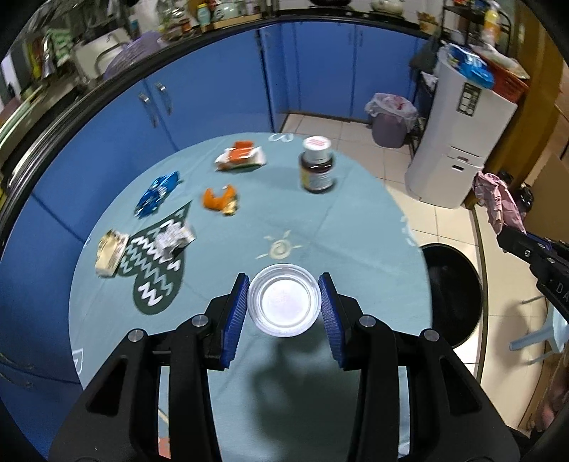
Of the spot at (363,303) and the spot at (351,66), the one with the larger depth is the spot at (351,66).
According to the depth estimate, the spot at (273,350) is 19 cm from the camera.
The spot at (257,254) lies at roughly 25 cm from the camera.
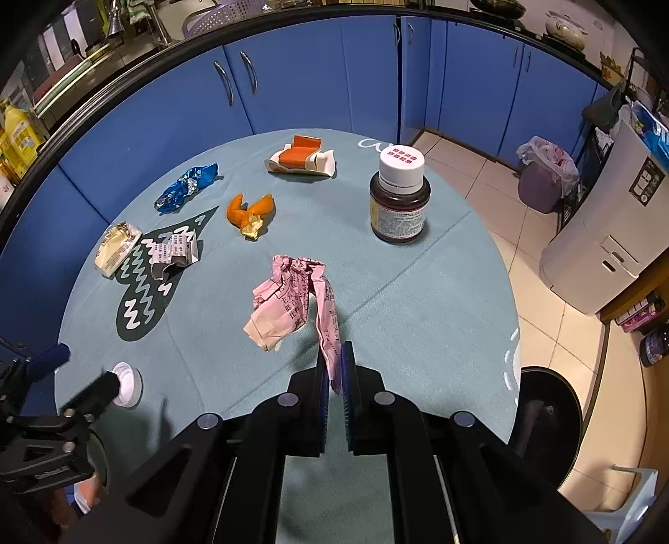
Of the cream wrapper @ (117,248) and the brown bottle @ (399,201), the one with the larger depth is the cream wrapper.
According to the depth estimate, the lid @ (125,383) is 16 cm from the camera.
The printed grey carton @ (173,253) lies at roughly 20 cm from the camera.
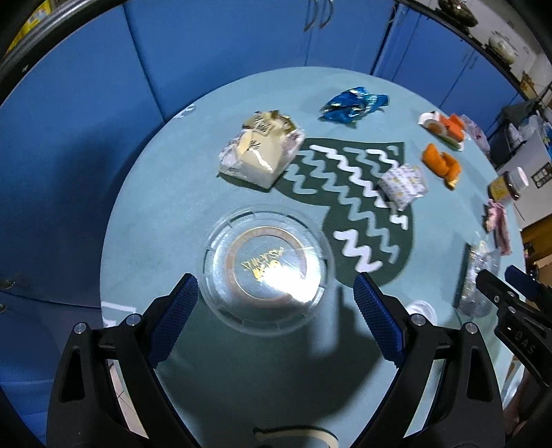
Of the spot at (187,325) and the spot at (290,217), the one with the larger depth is the spot at (290,217).
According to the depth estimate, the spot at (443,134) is 20 cm from the camera.
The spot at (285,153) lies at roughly 17 cm from the camera.
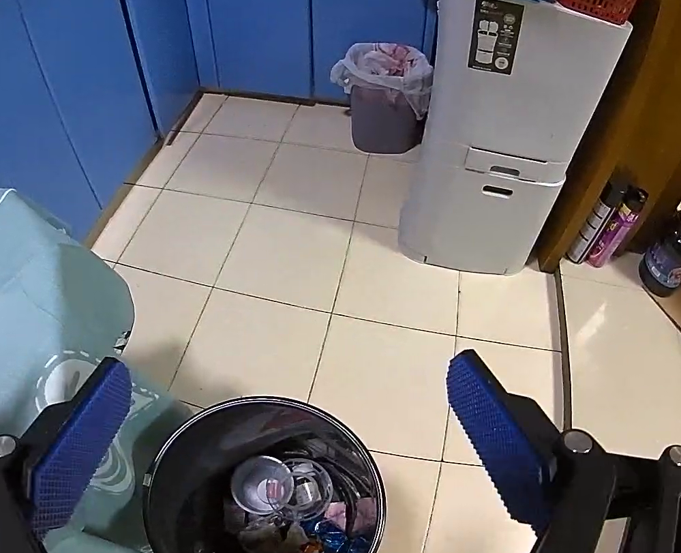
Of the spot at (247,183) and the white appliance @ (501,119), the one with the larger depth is the spot at (247,183).
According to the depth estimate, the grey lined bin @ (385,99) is 115 cm from the camera.
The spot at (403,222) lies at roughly 108 cm from the camera.
